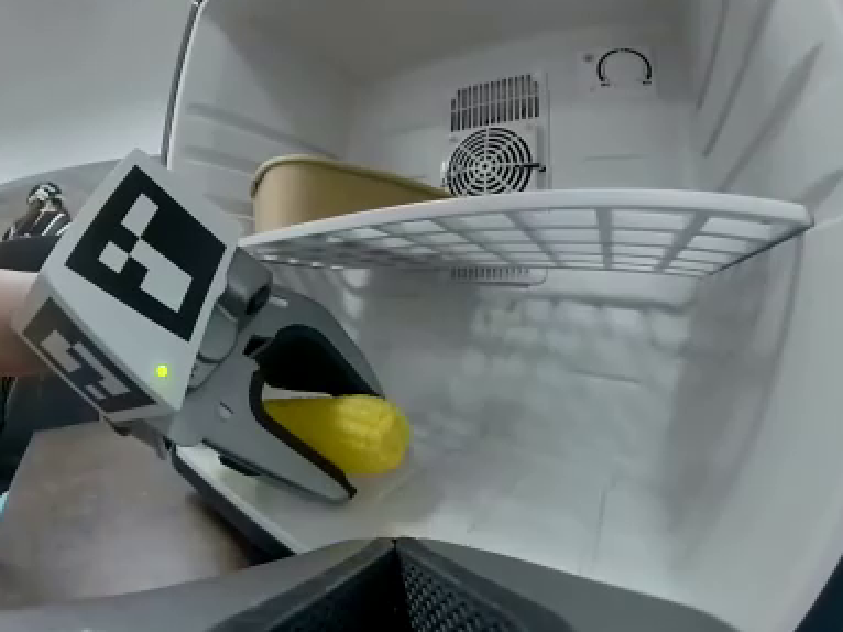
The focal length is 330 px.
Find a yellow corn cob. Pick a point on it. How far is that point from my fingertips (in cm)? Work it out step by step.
Where the fingertips would meet: pixel (376, 521), depth ≈ 10.7 cm
Yellow corn cob: pixel (359, 432), depth ≈ 19.0 cm
Ahead = object depth - fingertip depth = 19.0 - 10.7 = 8.3 cm
Right of the fingertips ≈ -1.5 cm
Down from the fingertips ≈ -1.4 cm
Total distance = sqrt(ahead^2 + right^2 + down^2) = sqrt(8.3^2 + (-1.5)^2 + (-1.4)^2) = 8.5 cm
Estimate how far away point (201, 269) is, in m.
0.12
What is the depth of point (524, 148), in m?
0.26
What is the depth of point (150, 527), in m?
0.23
